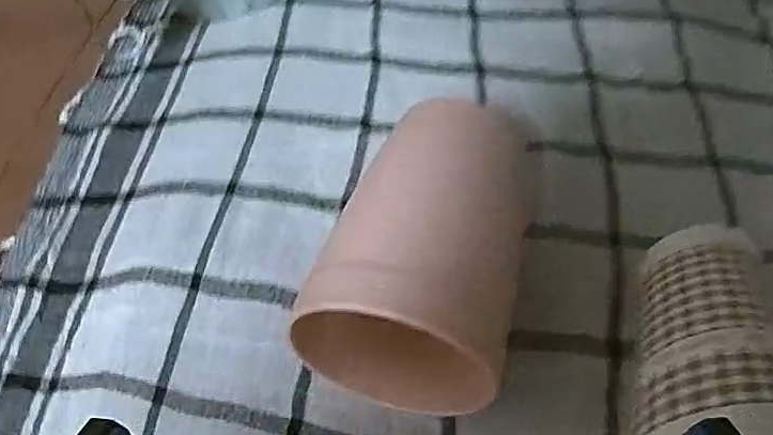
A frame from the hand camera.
[request] If this photo were printed on thin paper and held up to a light, would the pink cup at (x=405, y=305) look to the right or left of the patterned paper cup at (x=702, y=276) when seen from the back? Return JSON.
[reply] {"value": "right"}
[request] The arm sets a ruler down so it separates the patterned paper cup at (x=702, y=276) from the pink cup at (x=405, y=305). Which side of the ruler is the patterned paper cup at (x=702, y=276) on in the image, left or right? Return JSON.
[reply] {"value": "right"}
